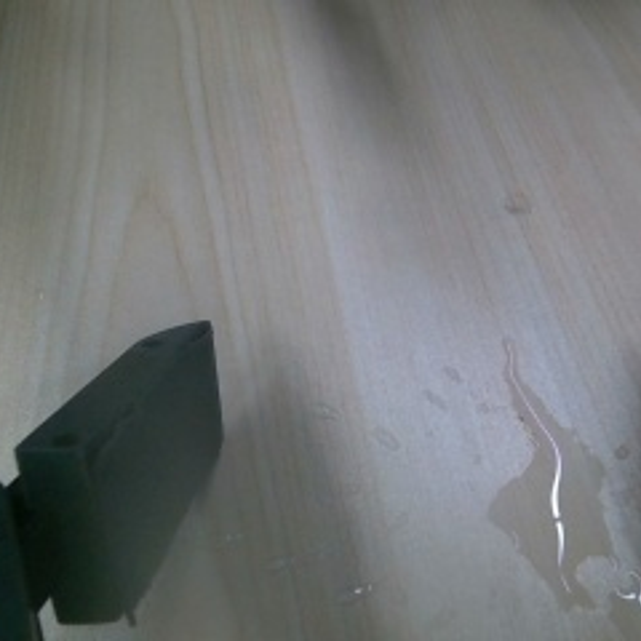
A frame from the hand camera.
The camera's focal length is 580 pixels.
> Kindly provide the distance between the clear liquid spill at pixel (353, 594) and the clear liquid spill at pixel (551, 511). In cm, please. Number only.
3.5
